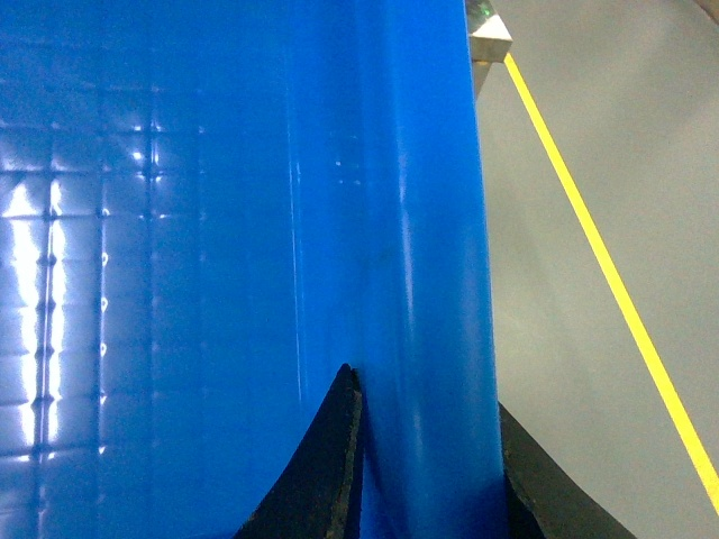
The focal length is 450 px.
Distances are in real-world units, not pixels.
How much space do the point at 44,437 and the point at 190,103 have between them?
0.168 meters

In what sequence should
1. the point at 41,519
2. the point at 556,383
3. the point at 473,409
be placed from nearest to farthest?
1. the point at 473,409
2. the point at 41,519
3. the point at 556,383

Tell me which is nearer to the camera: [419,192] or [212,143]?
[419,192]

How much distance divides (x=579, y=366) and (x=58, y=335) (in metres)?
1.327

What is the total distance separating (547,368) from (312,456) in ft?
4.306

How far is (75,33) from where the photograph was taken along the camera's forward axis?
230mm

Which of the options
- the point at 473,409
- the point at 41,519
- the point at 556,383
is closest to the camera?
the point at 473,409

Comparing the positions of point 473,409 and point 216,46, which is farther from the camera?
point 216,46

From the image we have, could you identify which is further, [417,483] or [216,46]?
[216,46]

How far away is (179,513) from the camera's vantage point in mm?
199

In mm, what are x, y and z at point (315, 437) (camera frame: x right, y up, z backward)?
(-9, -26, -73)

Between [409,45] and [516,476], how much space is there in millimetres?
70

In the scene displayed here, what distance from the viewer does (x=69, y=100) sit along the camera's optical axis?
0.724 feet

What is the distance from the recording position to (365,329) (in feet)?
0.312

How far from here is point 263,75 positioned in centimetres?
23.1

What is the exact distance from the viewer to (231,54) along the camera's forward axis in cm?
23.4

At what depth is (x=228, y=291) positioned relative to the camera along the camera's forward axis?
0.689 ft

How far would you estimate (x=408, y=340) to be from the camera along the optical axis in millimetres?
70

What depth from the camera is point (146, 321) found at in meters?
0.204

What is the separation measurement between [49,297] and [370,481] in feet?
0.622

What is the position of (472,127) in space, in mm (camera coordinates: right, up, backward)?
(17, 24, -72)

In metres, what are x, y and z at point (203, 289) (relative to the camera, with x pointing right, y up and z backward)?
(-0.077, -0.005, -0.211)

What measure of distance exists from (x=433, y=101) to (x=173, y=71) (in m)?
0.206
